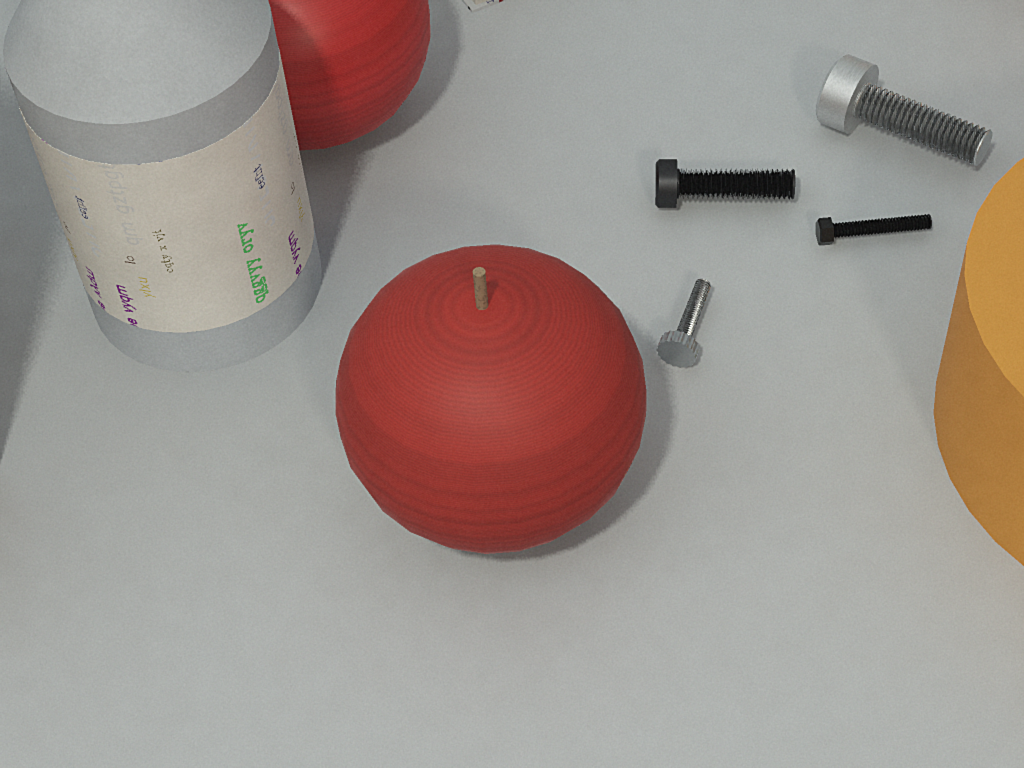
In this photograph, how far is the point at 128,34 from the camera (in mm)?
363

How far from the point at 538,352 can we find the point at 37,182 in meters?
0.184

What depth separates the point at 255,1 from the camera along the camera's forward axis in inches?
15.11

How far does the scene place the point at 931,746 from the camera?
0.363 metres

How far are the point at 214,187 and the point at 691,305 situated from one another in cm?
11.7

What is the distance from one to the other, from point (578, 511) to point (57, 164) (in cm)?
13.5

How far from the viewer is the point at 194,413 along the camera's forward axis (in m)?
0.425

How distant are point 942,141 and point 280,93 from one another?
0.558 ft

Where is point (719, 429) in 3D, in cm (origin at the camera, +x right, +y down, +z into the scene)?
(4.8, 1.1, 41.4)

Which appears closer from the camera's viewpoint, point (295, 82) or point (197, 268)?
point (197, 268)

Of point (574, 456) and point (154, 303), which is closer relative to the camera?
point (574, 456)

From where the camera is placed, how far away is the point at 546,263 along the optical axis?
1.225 feet

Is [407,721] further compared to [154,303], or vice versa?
[154,303]

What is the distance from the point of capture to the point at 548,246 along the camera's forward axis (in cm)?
45.2

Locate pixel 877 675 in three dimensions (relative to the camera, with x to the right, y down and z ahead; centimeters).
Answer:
(7.6, 6.1, 37.3)

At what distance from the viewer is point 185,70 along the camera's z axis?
1.208 feet

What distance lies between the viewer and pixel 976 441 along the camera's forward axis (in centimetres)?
38.2
